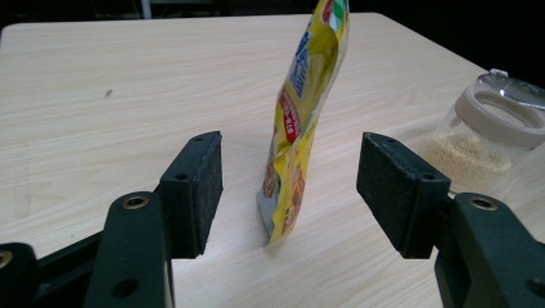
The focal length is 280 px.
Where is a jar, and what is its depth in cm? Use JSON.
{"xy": [489, 131], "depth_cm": 25.0}
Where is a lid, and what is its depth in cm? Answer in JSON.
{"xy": [500, 105], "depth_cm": 27.6}
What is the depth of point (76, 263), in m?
0.064
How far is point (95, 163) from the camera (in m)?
0.255
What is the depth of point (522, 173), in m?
0.347
